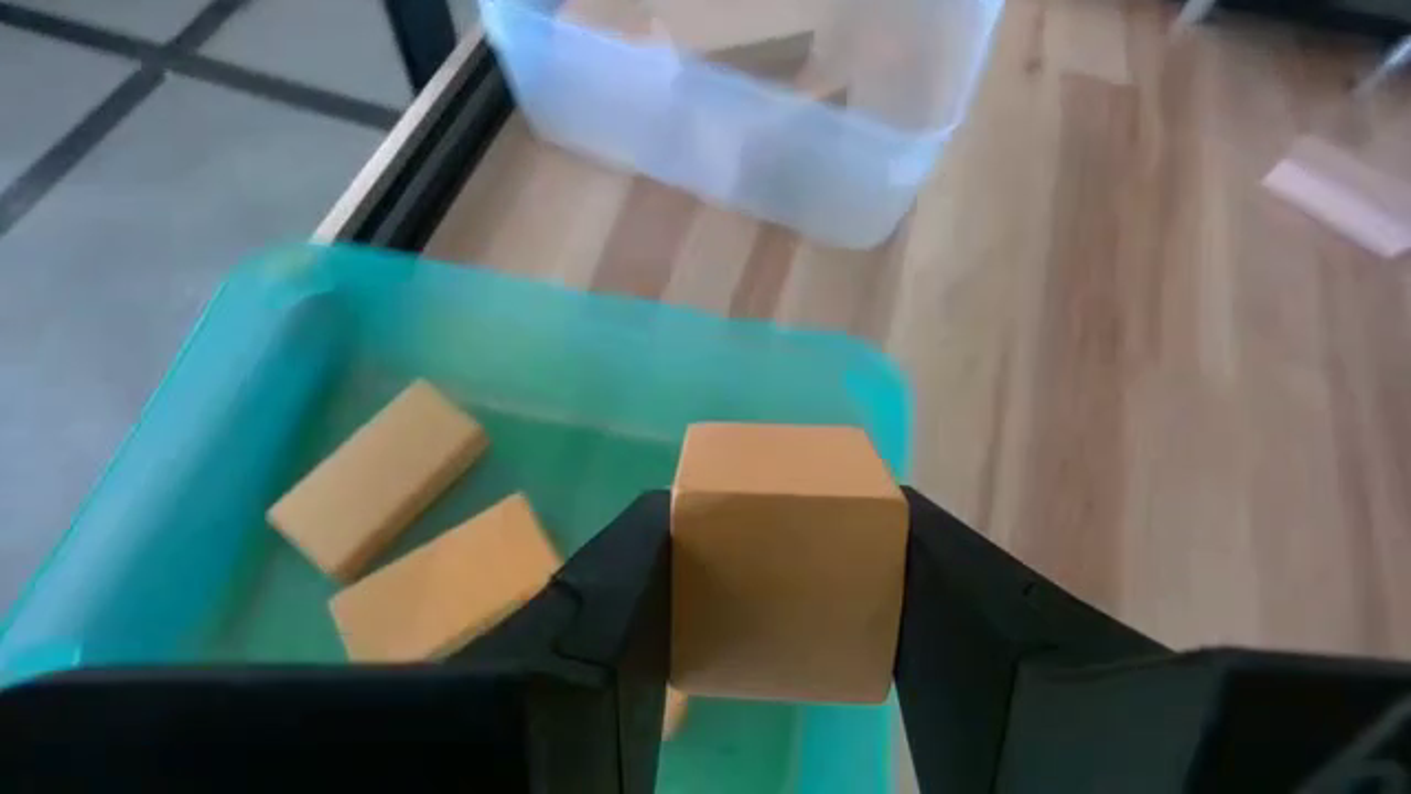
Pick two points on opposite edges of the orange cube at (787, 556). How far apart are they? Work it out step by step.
Real size: about 4.1 cm
Edges: (783, 697), (792, 426)
Size in the image = sqrt((792 - 783)^2 + (697 - 426)^2) = 271 px
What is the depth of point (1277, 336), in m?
0.283
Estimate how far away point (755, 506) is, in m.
0.087
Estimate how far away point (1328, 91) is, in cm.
36.0
